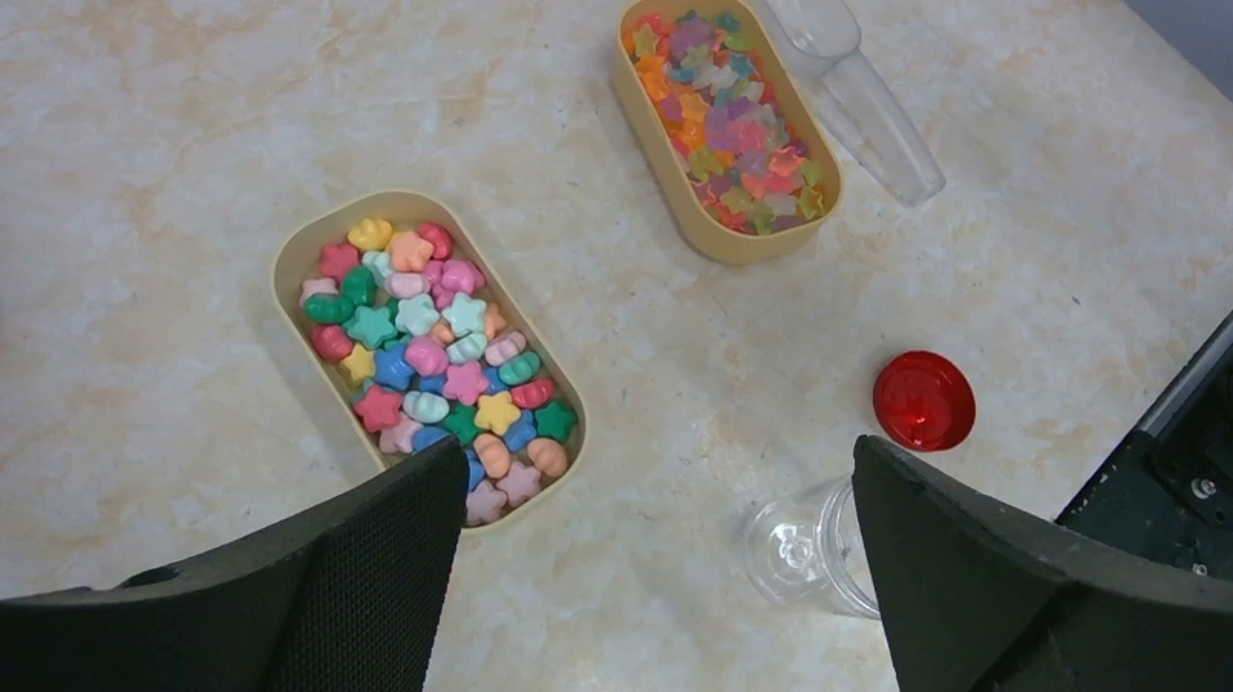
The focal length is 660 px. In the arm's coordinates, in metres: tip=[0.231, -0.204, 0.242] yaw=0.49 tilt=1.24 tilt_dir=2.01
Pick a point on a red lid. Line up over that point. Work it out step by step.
Red lid: pixel (922, 386)
Spot straight below the gripper: (592, 551)
Gap right in the picture ≈ 0.206 m
Gap up in the picture ≈ 0.106 m
Picture right, in the arm's axes = (cos(yaw), sin(yaw)) = (cos(0.49), sin(0.49)) = (0.882, 0.471)
Picture up, in the arm's axes = (-sin(yaw), cos(yaw)) = (-0.471, 0.882)
Move = gap right · picture right + gap up · picture up = 0.206 · (0.882, 0.471) + 0.106 · (-0.471, 0.882) = (0.132, 0.191) m
Goal = tip + move = (0.231, -0.204) + (0.132, 0.191) = (0.363, -0.013) m
Distance to move = √(0.132² + 0.191²) = 0.232 m
Already lined up (within 0.02 m)? 0.232 ≥ 0.02, so no
